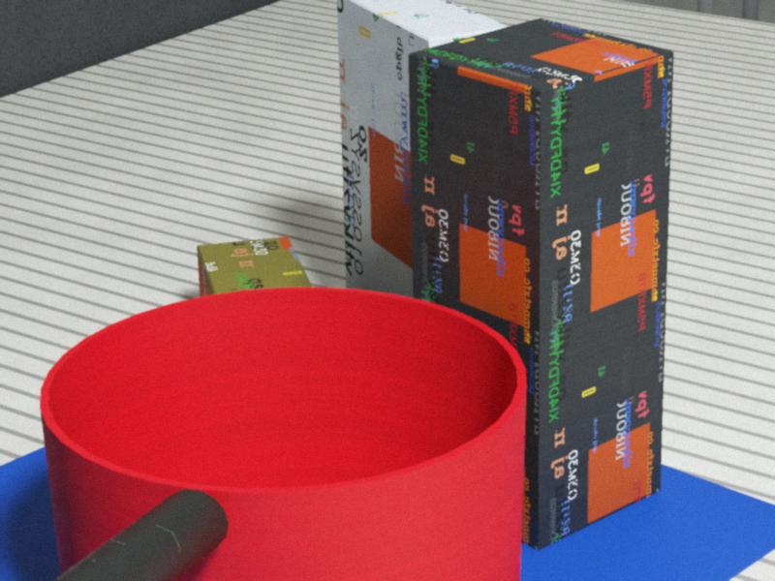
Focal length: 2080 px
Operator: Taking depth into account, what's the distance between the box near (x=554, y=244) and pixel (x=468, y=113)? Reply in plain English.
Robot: Looks like 6 centimeters.
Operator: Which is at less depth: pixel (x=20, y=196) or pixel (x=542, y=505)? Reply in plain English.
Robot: Pixel (x=542, y=505) sits closer.
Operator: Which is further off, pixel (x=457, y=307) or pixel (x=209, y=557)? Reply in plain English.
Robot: I think pixel (x=457, y=307).
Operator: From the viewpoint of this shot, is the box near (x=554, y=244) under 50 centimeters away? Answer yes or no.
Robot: no
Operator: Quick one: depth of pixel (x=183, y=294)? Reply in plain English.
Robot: Depth: 106 centimeters.
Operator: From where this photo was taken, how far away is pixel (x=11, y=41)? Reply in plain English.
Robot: Roughly 139 centimeters from the viewpoint.
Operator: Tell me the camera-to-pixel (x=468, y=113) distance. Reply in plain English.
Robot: It's 76 centimeters away.
